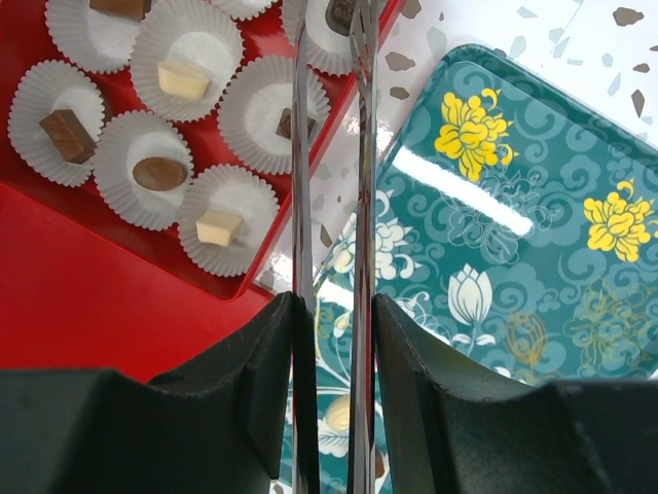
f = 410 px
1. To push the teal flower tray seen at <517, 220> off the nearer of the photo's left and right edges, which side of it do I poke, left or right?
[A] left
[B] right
[A]
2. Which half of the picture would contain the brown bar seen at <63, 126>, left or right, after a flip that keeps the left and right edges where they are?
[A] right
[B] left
[B]
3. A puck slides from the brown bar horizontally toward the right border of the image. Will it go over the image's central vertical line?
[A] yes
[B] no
[A]
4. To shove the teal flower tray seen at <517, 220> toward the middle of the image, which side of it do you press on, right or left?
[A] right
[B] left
[A]
